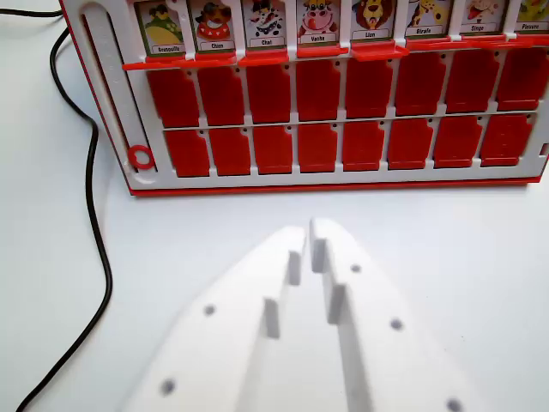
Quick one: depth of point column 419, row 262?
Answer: Roughly 0.211 m
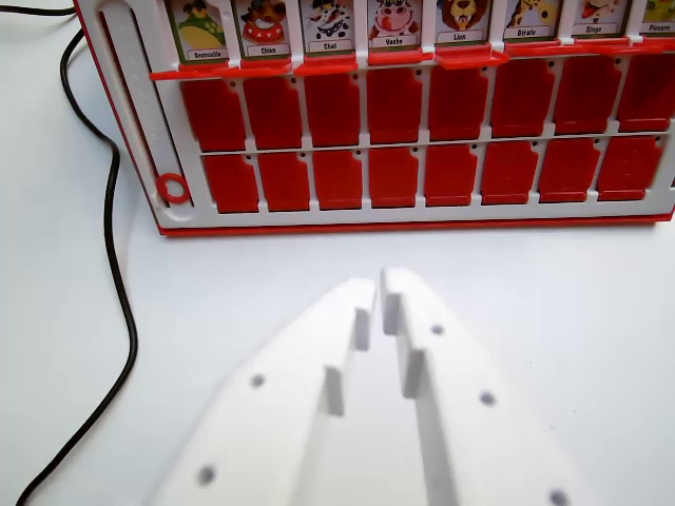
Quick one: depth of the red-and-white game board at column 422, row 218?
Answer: Roughly 0.223 m
